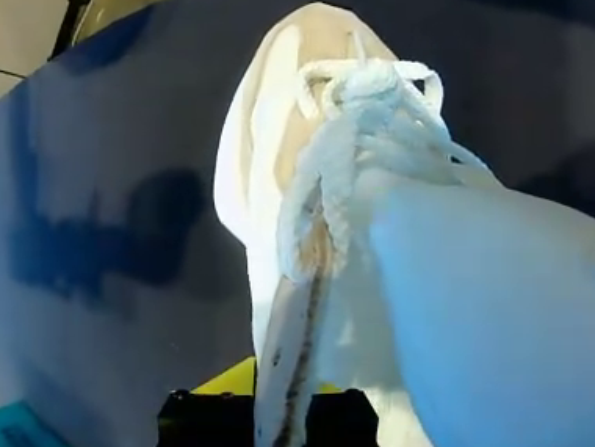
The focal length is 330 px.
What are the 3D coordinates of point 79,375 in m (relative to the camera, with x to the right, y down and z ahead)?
(-0.281, 0.199, 0.330)

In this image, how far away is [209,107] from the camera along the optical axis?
0.258 m

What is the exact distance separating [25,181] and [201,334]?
0.389 metres

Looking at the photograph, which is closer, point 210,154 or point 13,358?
point 210,154

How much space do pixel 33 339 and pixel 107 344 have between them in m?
0.225

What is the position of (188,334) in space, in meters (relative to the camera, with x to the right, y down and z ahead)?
(-0.093, 0.096, 0.264)

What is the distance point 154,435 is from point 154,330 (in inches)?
5.28

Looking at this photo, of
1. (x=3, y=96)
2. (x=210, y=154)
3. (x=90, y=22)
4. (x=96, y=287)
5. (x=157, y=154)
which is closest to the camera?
(x=210, y=154)

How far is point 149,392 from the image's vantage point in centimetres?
28.3

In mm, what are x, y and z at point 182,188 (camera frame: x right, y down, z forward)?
(-96, -29, 266)

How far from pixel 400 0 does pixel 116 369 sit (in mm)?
444

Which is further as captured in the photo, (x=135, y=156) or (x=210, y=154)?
(x=135, y=156)

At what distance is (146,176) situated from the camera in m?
0.281

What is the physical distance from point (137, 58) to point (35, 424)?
2.103 ft

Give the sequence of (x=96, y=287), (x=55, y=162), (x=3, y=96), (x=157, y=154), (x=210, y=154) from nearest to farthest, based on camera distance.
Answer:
(x=210, y=154) < (x=157, y=154) < (x=96, y=287) < (x=55, y=162) < (x=3, y=96)

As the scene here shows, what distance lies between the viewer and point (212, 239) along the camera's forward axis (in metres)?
0.255

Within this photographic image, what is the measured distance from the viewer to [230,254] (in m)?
0.249

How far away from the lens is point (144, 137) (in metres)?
0.283

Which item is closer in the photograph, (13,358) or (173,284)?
(173,284)

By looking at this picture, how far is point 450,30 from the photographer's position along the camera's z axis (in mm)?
192

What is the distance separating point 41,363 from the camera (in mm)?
372

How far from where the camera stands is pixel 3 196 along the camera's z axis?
0.415m

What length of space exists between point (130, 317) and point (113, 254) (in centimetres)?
6.6
